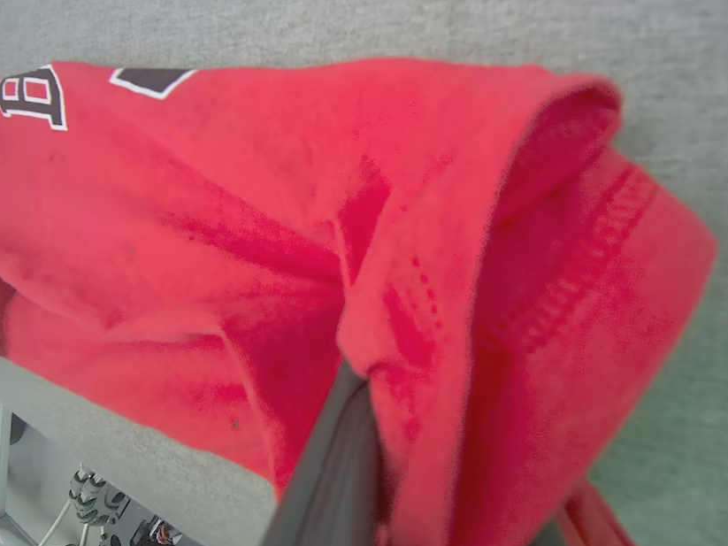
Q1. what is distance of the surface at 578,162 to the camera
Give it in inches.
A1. 3.6

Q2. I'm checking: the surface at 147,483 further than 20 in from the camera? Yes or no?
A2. no

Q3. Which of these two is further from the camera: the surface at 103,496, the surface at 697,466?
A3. surface at 103,496

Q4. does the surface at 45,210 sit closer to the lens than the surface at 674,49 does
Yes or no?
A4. no

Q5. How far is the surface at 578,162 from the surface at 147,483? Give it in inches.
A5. 9.0

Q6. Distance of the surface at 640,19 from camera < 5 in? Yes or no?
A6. yes

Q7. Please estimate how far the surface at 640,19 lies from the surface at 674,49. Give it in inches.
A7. 0.4

